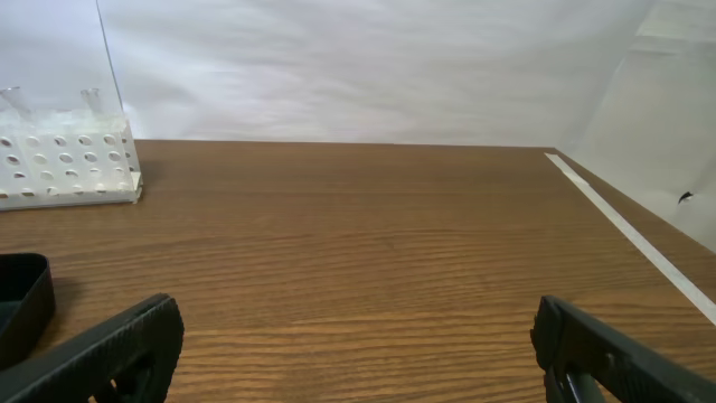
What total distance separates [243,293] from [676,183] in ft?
2.25

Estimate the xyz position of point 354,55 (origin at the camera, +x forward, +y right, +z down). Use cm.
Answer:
(56.7, -0.4, -23.2)

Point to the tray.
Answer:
(22, 297)

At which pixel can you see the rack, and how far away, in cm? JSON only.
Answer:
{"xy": [67, 166], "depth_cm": 39.1}

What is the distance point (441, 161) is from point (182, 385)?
1.638 feet

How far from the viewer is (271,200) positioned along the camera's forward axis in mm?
468

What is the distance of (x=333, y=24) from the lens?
21.14 inches

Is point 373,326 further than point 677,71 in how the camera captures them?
No

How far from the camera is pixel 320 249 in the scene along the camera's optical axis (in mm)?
398

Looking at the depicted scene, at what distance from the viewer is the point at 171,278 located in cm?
33.9

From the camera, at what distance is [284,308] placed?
1.057 ft

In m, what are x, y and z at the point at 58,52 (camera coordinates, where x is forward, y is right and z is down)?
(0.491, -0.402, -0.206)

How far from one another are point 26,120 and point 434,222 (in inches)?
18.35

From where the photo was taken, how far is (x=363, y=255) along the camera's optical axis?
39.5 cm

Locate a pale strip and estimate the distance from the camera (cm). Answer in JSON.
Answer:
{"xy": [639, 241], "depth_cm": 48.0}

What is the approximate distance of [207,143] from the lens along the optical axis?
587mm

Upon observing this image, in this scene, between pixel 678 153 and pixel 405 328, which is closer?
pixel 405 328

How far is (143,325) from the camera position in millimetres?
84

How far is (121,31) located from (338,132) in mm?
338

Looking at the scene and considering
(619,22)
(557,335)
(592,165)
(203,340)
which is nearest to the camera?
(557,335)
